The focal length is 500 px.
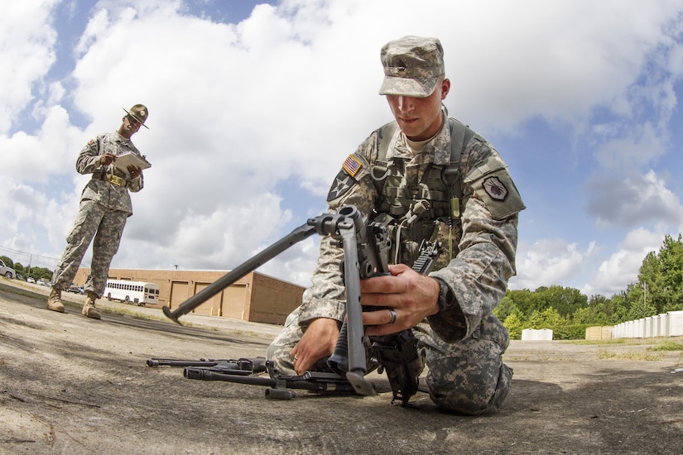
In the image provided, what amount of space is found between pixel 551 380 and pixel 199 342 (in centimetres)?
328

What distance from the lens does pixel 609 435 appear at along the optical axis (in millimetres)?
1589

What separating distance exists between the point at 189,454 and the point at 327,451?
1.15ft

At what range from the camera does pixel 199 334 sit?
21.6ft

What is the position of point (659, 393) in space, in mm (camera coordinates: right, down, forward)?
(1565, 817, 2469)

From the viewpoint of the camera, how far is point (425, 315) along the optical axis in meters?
1.69

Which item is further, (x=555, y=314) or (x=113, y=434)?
(x=555, y=314)

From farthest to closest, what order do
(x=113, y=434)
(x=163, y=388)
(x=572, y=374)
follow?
(x=572, y=374) > (x=163, y=388) > (x=113, y=434)

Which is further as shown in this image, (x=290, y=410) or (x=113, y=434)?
(x=290, y=410)

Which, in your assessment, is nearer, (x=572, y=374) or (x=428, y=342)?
(x=428, y=342)

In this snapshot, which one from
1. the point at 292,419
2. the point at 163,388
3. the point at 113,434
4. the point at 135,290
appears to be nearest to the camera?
the point at 113,434

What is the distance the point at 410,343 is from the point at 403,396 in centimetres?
26

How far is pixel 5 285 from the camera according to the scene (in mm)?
8609

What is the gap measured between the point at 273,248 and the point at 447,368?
1.25 meters

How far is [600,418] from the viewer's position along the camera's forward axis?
1.88m

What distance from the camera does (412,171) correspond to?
8.81 ft

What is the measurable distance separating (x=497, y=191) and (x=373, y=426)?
1252 mm

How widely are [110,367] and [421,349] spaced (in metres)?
1.49

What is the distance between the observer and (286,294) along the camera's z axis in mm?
36031

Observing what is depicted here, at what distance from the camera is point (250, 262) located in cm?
130

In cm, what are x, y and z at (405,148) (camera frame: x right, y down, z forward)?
(35, -43, 275)

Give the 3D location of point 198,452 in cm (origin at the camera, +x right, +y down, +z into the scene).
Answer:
(-33, 53, 117)

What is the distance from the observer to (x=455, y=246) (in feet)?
8.87
